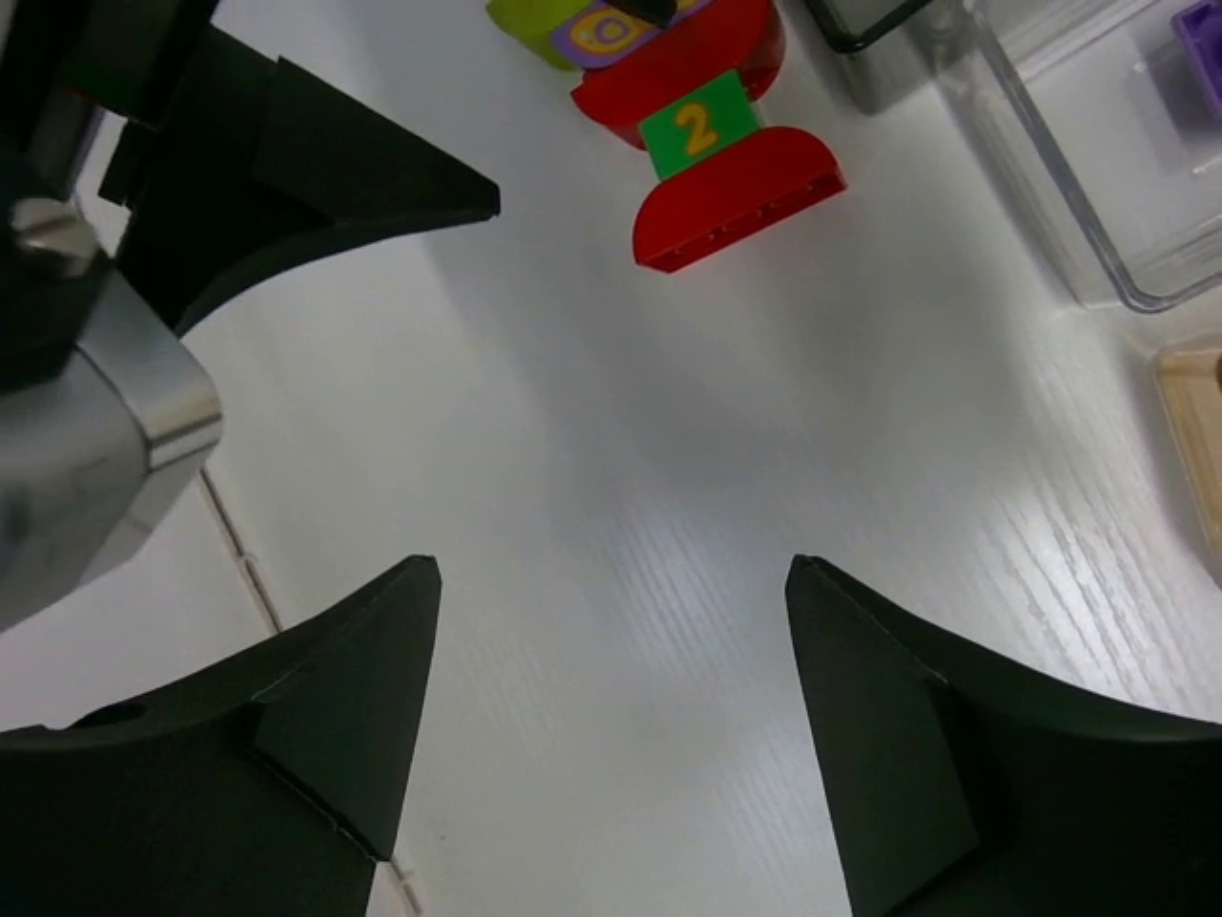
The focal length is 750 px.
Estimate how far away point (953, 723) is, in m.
0.078
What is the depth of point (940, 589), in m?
0.237
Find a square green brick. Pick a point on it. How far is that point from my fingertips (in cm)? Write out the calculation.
Where the fingertips would meet: pixel (610, 577), depth ≈ 14.9 cm
Square green brick: pixel (711, 119), depth ≈ 21.3 cm
Forward = object depth − fingertip depth = 21.3 − 14.9 = 6.4 cm
Right of the fingertips ≈ 2.7 cm
Down from the fingertips ≈ -12.1 cm
Straight-line distance = √(forward² + right² + down²) = √(6.4² + 2.7² + (-12.1)²) = 14.0 cm
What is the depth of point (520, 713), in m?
0.301
